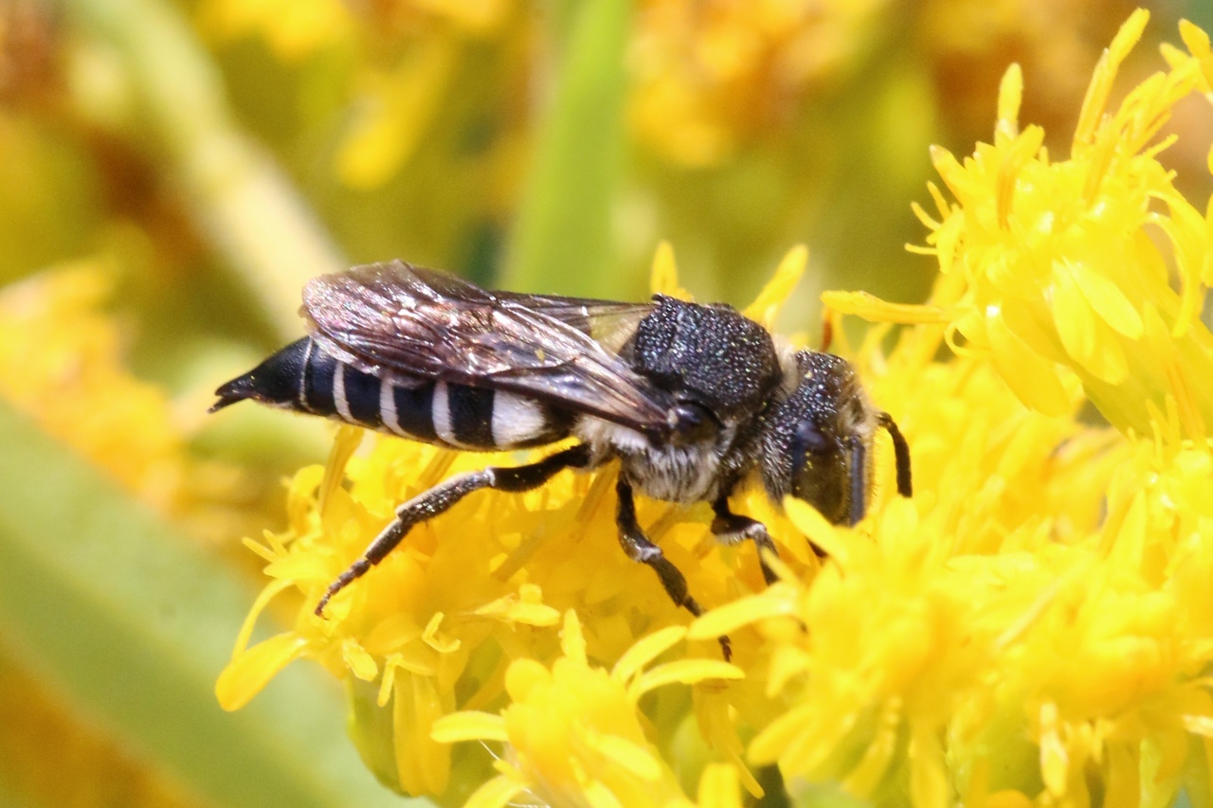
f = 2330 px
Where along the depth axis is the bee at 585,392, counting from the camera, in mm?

37 millimetres

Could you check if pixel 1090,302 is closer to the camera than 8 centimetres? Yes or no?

yes

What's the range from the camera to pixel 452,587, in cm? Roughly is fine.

4 centimetres

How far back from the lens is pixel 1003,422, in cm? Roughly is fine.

4 centimetres

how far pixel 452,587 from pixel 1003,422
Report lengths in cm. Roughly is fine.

1 centimetre

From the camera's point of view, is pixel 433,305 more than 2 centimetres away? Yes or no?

yes

